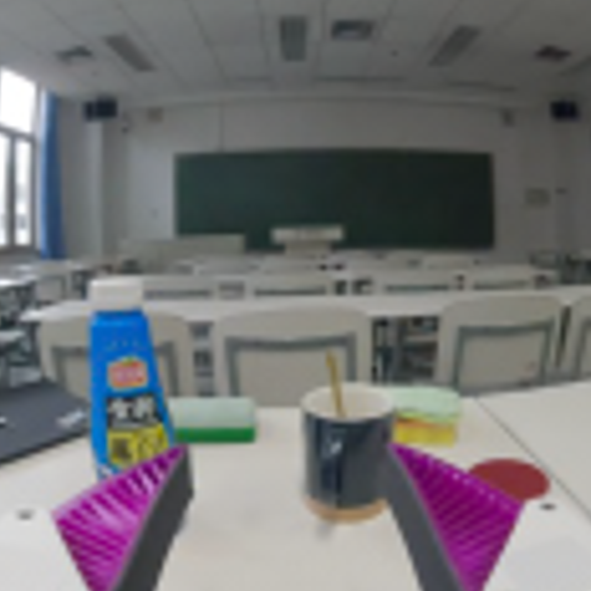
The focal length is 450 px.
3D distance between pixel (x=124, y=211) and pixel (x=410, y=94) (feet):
15.7
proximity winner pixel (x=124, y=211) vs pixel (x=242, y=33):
pixel (x=242, y=33)
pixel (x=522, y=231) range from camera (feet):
21.6
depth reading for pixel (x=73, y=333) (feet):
3.3
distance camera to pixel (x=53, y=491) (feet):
1.2
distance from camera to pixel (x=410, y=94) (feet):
20.6
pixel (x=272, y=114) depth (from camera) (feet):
20.8
